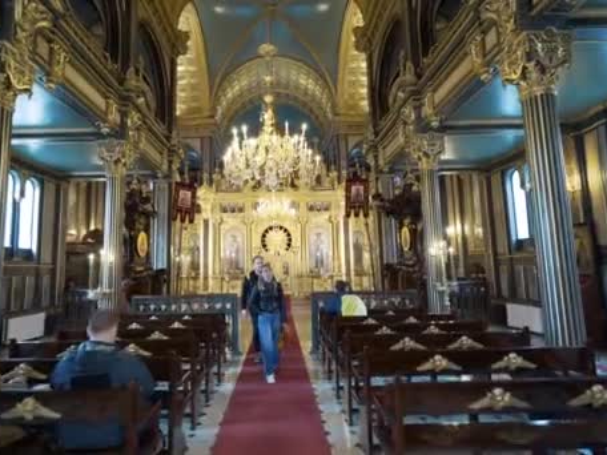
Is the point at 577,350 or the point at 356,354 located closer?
the point at 577,350

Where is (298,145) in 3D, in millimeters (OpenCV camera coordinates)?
(-164, -2529, 12952)

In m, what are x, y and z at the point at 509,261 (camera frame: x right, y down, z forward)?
(5.90, 0.98, 12.46)

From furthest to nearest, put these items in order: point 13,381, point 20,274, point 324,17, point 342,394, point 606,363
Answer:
point 324,17
point 20,274
point 606,363
point 342,394
point 13,381

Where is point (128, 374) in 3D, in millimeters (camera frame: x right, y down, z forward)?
(-1075, 902, 2505)

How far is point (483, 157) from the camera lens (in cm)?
1221

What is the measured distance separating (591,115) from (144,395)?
1010cm

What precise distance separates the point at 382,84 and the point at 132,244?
9254 mm

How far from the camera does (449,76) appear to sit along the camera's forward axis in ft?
26.2

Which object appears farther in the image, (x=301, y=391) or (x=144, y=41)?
(x=144, y=41)

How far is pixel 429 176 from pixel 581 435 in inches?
289

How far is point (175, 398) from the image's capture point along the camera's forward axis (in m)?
3.23

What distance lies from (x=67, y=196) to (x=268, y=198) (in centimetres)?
963

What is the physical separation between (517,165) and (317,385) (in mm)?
9130

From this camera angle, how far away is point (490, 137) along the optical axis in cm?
1023

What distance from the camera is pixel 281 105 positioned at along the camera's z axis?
92.7ft

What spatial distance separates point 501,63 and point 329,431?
5176mm

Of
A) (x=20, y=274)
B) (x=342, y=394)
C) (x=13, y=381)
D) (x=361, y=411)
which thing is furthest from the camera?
(x=20, y=274)

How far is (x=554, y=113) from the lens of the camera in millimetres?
5345

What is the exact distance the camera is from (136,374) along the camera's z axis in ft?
8.38

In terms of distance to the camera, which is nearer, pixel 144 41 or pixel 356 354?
pixel 356 354

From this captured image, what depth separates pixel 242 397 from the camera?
5.36 meters

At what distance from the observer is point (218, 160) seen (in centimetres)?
2435
